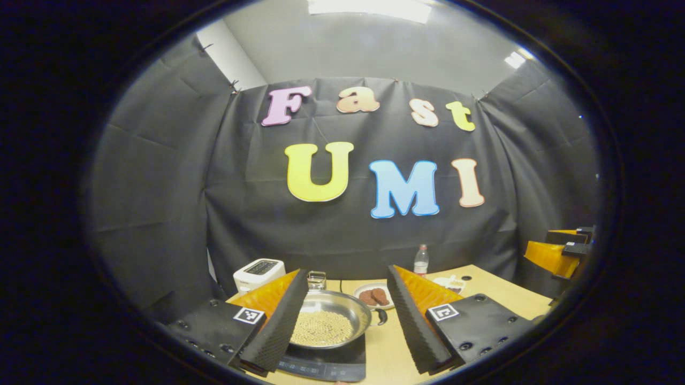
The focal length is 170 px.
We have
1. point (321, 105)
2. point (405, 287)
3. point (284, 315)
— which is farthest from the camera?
point (321, 105)

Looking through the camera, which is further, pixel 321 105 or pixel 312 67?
pixel 312 67

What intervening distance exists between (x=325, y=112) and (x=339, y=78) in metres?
0.41

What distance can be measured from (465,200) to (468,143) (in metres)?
0.43

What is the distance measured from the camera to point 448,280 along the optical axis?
1.808ft

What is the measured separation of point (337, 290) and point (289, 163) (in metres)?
0.72

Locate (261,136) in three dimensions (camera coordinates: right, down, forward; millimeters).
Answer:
(-466, -389, 858)

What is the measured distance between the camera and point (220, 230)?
0.76m

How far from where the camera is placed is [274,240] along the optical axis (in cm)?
78.1

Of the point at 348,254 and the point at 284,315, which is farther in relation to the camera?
the point at 348,254

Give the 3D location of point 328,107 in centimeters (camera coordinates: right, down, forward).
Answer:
(-8.4, -59.4, 89.1)

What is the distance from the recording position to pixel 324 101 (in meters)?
0.90

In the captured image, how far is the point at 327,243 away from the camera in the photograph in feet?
2.56

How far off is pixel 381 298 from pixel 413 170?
68.9 centimetres

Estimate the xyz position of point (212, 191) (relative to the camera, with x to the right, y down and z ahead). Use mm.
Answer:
(-752, -26, 783)

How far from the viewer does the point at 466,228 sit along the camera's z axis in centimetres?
73.6

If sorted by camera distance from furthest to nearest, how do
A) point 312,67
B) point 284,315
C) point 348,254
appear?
point 312,67
point 348,254
point 284,315

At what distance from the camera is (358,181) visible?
821 mm

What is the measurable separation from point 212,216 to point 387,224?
37.32 inches

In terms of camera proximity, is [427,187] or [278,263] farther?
[427,187]

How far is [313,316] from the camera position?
1.268ft

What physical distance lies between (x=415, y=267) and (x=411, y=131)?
2.658ft

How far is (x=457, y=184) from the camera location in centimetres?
78.8
